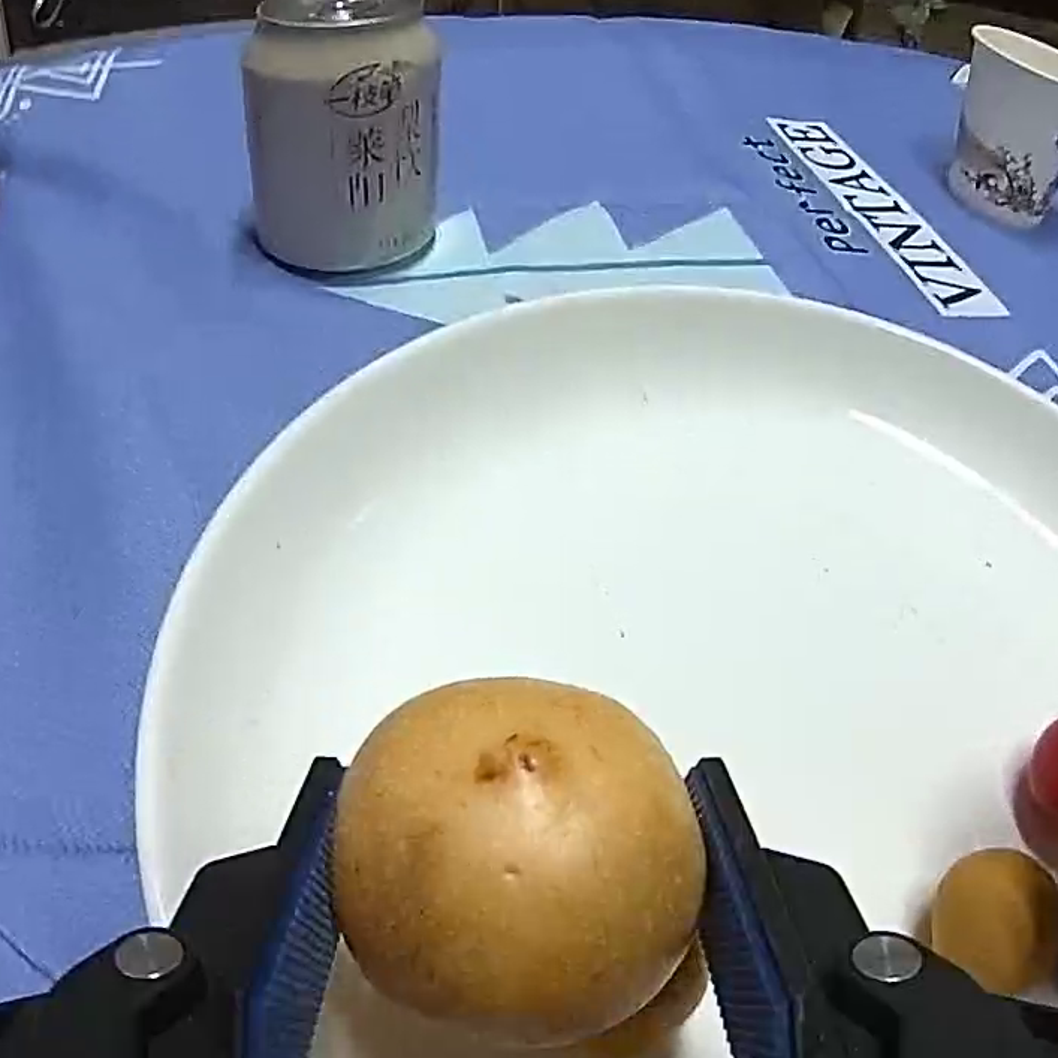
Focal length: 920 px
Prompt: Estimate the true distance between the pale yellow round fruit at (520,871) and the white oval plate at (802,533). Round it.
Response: about 16 centimetres

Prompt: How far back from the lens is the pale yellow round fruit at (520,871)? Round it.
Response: about 9 centimetres

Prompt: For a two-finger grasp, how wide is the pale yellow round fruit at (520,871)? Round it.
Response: about 4 centimetres

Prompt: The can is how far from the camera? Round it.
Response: about 24 centimetres

